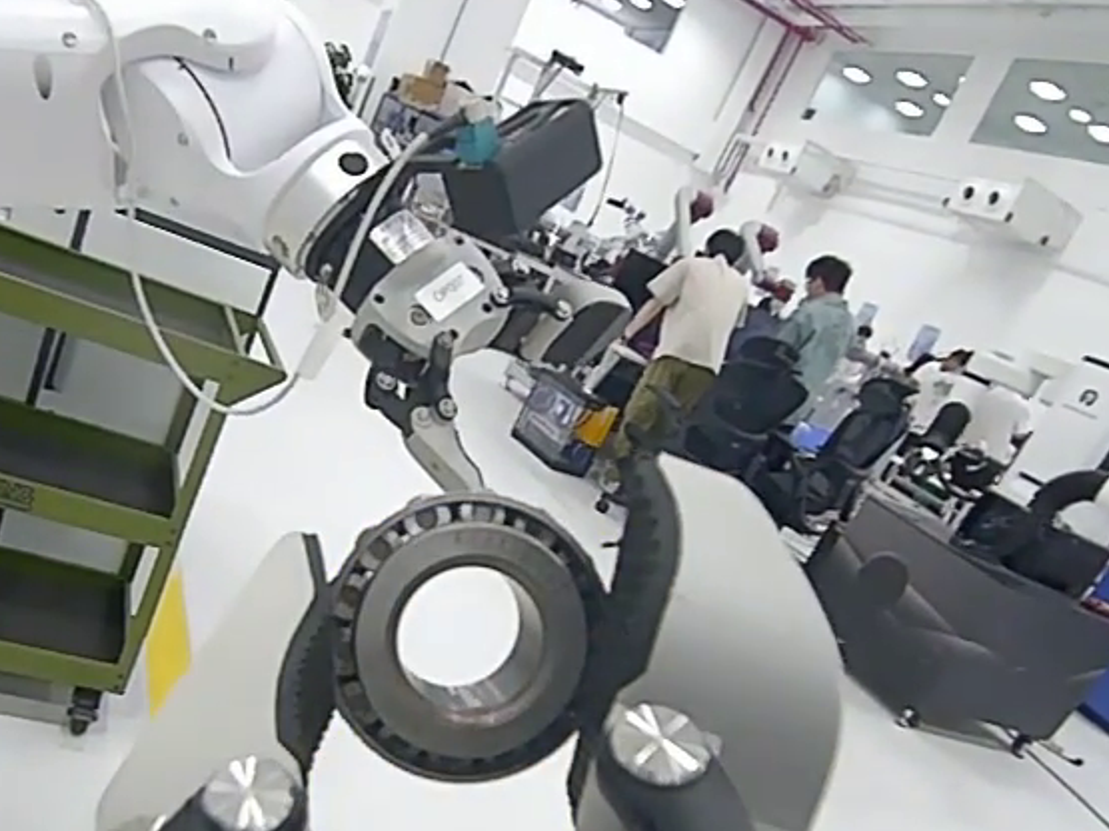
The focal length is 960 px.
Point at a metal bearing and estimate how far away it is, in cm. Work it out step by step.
Pixel: (502, 722)
Edges: (430, 775), (489, 498)
Span in the image = √((489 - 430)² + (775 - 498)²) = 283 px
True span ≈ 3.7 cm
Distance = focal length · true span / span in the image = 960 · 3.7 / 283 = 12.6 cm
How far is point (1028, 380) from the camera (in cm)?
351.6
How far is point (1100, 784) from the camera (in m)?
3.438
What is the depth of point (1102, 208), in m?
5.728
